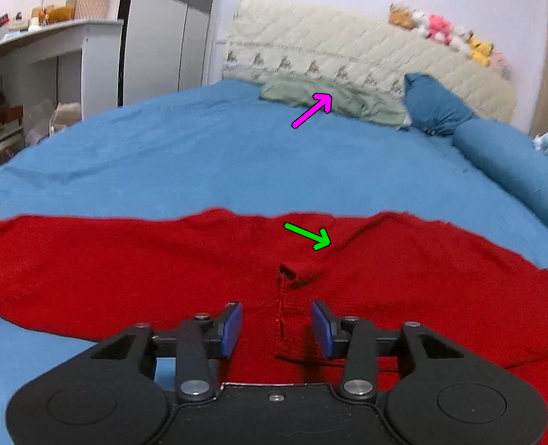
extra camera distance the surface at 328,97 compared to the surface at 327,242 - 71.8 cm.
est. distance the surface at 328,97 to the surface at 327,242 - 88.6 cm.
